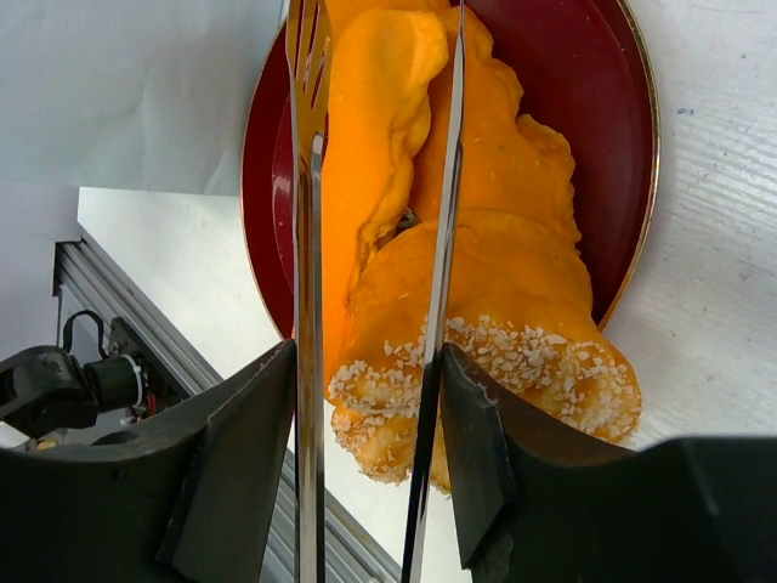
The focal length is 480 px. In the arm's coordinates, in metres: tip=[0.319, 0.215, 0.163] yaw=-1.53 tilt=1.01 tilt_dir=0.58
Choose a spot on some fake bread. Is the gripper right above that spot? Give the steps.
Fake bread: at (486, 279)
Going straight down, the gripper lands at: (413, 342)
Offset right in the picture ≈ 0.014 m
Offset up in the picture ≈ 0.021 m
Picture right, in the arm's axes = (cos(yaw), sin(yaw)) = (cos(-1.53), sin(-1.53)) = (0.041, -0.999)
Picture up, in the arm's axes = (-sin(yaw), cos(yaw)) = (0.999, 0.041)
Move = offset right × picture right + offset up × picture up = 0.014 × (0.041, -0.999) + 0.021 × (0.999, 0.041) = (0.022, -0.013) m
New position = tip + move = (0.319, 0.215) + (0.022, -0.013) = (0.341, 0.202) m
Length of the move = √(0.022² + (-0.013)²) = 0.026 m
Lined up (within 0.02 m)? 0.026 ≥ 0.02, so no
